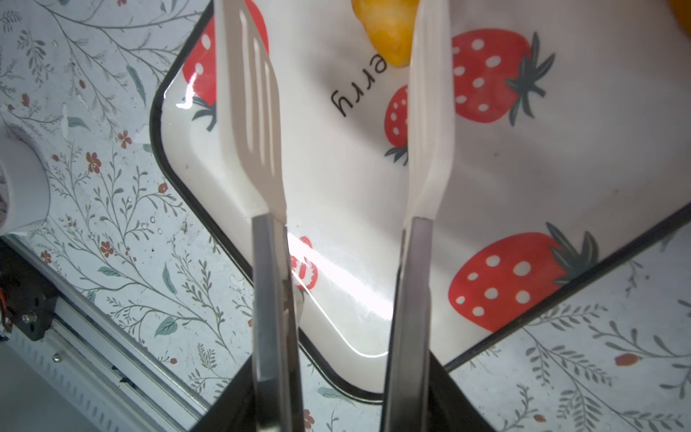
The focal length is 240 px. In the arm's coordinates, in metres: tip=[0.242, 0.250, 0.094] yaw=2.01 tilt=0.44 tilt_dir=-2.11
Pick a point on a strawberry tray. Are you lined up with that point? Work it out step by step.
Strawberry tray: at (572, 174)
Where the gripper would land: (372, 277)
Gap right in the picture ~ 0.110 m
Gap up in the picture ~ 0.067 m
Picture right, in the arm's axes = (cos(yaw), sin(yaw)) = (cos(2.01), sin(2.01)) = (-0.425, 0.905)
Picture up, in the arm's axes = (-sin(yaw), cos(yaw)) = (-0.905, -0.425)
Move = gap right * picture right + gap up * picture up = 0.110 * (-0.425, 0.905) + 0.067 * (-0.905, -0.425) = (-0.107, 0.071) m
Goal = tip + move = (0.242, 0.250) + (-0.107, 0.071) = (0.135, 0.321) m
Distance to move = sqrt((-0.107)**2 + 0.071**2) = 0.128 m
Lined up (within 0.02 m)? 0.128 >= 0.02, so no
